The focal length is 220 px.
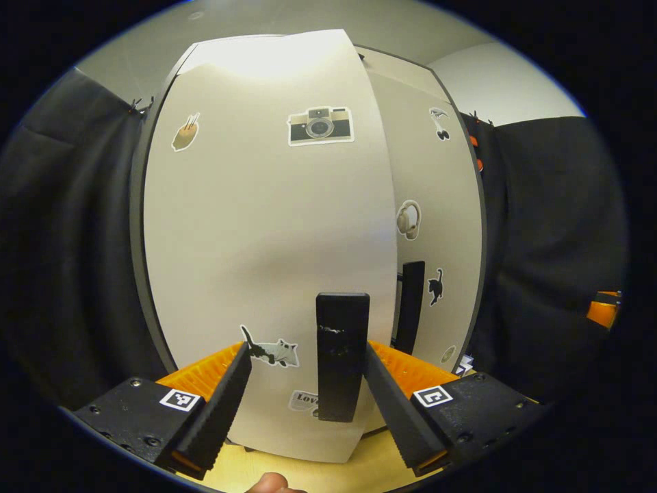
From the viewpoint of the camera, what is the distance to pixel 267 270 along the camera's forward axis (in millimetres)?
130

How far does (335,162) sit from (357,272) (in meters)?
0.08

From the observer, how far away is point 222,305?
13.2 centimetres

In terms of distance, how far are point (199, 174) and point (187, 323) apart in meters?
0.13

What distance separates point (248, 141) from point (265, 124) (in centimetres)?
1.8

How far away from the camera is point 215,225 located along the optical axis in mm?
127

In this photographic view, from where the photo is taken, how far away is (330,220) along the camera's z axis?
12.8 centimetres

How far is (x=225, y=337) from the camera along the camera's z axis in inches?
5.27

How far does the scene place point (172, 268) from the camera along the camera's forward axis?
130mm

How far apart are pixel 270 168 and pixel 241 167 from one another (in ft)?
0.07

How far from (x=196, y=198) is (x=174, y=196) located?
21 mm

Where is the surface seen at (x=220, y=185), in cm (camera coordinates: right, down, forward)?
(-6.9, -4.6, 12.5)

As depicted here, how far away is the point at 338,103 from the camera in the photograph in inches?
4.85

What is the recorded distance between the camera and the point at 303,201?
0.13 meters

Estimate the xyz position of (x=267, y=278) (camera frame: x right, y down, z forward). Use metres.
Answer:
(-0.038, 0.023, 0.130)

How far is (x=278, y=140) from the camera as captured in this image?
12.4 cm

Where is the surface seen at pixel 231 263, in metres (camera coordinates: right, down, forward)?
(-0.061, 0.012, 0.129)

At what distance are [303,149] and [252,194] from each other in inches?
1.81
